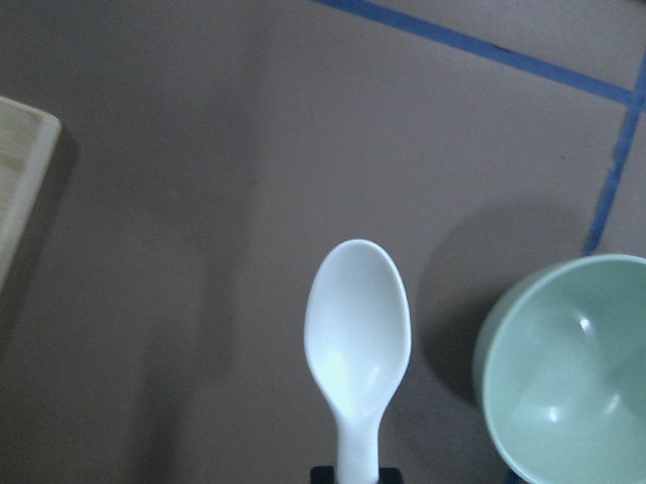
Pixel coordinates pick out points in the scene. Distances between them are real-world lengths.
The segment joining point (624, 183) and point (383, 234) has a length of 0.16m.
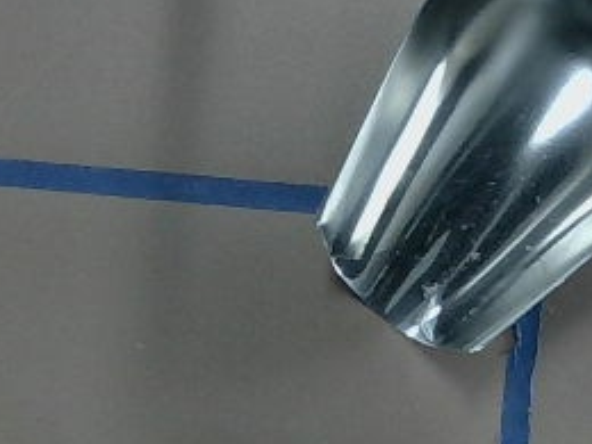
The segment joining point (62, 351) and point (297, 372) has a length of 0.08m.
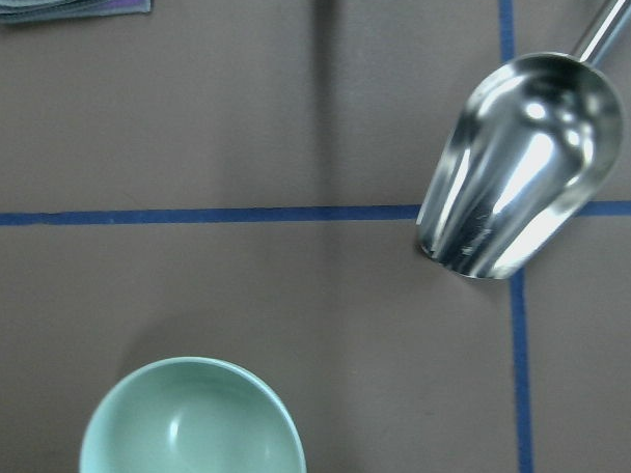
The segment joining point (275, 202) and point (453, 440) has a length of 0.21m.
